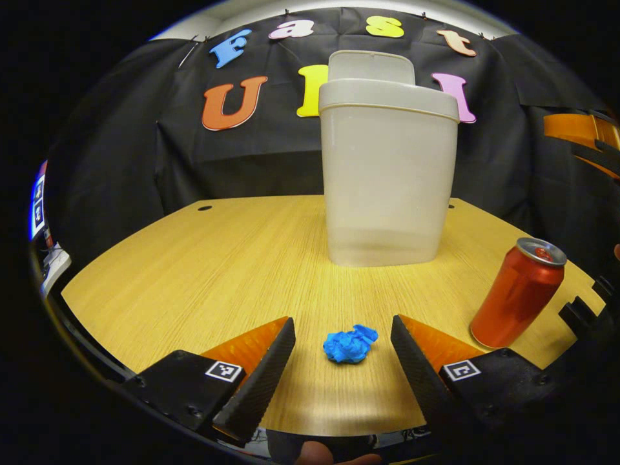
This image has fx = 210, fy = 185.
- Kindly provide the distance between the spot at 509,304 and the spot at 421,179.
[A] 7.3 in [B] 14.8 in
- A
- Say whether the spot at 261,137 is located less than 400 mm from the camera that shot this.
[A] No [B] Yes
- A
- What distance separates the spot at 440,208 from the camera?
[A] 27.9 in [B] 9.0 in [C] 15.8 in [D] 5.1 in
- B
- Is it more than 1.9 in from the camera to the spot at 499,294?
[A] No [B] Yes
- B
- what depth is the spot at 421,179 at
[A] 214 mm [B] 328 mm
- A
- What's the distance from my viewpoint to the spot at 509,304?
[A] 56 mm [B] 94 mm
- B
